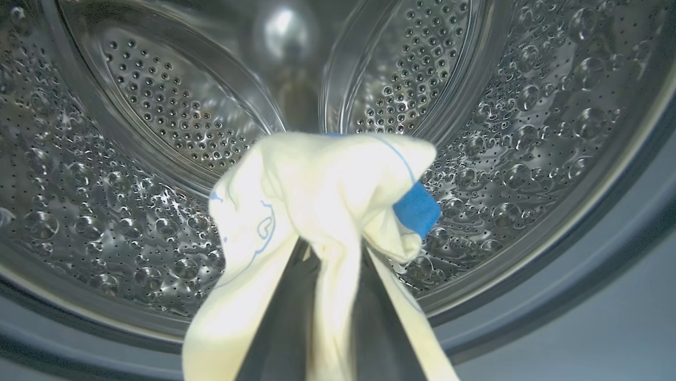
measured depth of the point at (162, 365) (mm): 165
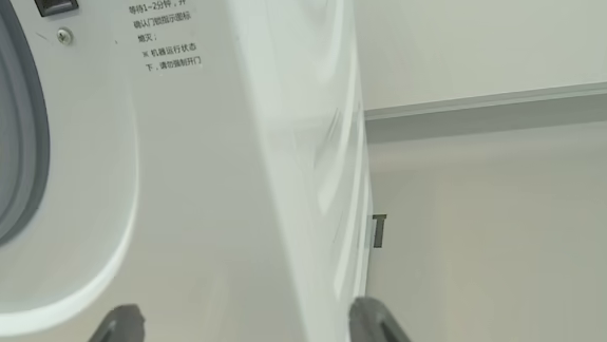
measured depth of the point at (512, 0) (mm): 765
